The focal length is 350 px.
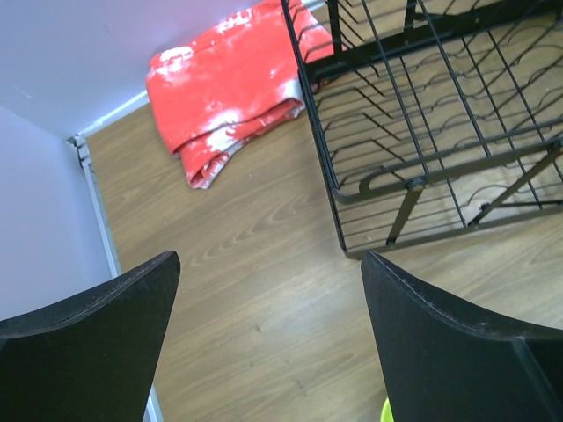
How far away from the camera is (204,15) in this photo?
1.848 ft

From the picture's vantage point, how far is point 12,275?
417 mm

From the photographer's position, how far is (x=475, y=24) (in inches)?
18.84

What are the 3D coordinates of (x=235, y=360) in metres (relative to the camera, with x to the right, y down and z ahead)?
(-0.066, 0.199, 0.468)

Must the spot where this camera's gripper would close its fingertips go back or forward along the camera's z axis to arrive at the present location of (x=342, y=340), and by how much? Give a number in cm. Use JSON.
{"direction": "forward", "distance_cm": 29.6}

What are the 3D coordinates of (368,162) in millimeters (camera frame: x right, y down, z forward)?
(123, -77, 500)

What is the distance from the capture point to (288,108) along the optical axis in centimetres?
52.2

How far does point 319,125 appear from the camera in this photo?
265 millimetres

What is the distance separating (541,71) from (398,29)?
8.31 inches

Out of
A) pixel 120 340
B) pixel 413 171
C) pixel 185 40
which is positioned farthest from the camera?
pixel 185 40

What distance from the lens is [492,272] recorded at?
0.427 metres

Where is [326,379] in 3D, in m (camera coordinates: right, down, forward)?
(0.055, 0.209, 0.437)

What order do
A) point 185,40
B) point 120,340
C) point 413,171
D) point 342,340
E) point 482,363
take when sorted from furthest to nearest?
point 185,40 → point 413,171 → point 342,340 → point 120,340 → point 482,363

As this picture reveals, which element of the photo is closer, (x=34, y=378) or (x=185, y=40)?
(x=34, y=378)

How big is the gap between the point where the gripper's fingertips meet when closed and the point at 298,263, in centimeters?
34.0

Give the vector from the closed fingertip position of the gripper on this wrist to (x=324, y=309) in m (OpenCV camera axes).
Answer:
(0.060, 0.108, 0.311)

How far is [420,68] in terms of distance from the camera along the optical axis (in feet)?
1.706

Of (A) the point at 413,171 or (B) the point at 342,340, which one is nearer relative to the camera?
(B) the point at 342,340

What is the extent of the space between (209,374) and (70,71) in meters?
0.512

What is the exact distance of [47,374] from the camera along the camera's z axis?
68 mm

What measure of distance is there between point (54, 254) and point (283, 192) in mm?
344

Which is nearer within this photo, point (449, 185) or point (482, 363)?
point (482, 363)

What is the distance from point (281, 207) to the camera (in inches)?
20.14

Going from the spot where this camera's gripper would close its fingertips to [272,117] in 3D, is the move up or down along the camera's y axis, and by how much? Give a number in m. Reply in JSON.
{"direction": "up", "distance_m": 0.168}

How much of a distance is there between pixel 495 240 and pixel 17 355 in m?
0.492

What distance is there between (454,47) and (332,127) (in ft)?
0.720
